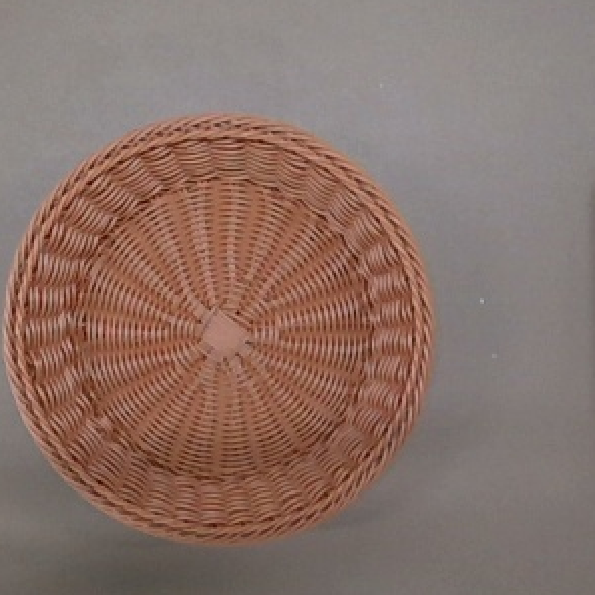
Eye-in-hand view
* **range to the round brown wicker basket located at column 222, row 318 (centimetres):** 57.4
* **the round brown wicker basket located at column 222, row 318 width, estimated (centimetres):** 29.1
